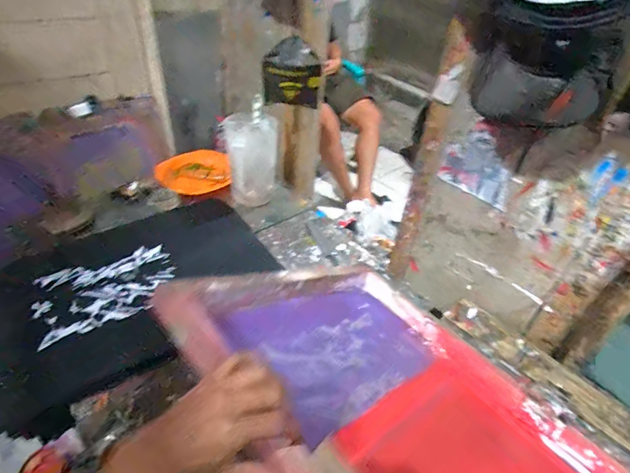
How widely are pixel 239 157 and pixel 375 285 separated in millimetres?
514

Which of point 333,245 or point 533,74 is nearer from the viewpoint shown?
point 533,74

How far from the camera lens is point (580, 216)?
605 millimetres

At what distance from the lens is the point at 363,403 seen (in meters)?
0.508

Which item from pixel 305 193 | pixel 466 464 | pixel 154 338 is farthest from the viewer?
pixel 305 193

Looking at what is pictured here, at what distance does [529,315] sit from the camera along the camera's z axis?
74.1cm

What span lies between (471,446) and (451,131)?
52.6 cm

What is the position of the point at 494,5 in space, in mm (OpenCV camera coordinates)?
(210, -271, 436)

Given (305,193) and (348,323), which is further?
(305,193)

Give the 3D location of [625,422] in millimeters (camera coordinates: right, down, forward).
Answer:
(532, 317, 653)

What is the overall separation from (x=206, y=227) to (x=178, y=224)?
0.221 feet

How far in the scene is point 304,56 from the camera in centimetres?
89.5

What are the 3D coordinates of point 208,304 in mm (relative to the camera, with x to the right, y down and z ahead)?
(-150, 95, 536)

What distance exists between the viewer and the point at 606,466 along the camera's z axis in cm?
53.5

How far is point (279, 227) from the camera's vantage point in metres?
1.018

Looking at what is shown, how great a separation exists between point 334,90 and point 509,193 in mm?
1878

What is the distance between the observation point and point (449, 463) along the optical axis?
493 mm

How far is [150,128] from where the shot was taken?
84.4 centimetres

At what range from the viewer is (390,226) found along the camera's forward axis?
1172 mm

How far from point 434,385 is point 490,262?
300 millimetres

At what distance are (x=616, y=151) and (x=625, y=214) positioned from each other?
9.5 centimetres

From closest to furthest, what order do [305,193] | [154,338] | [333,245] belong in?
[154,338] → [333,245] → [305,193]

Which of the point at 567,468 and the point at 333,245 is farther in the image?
the point at 333,245
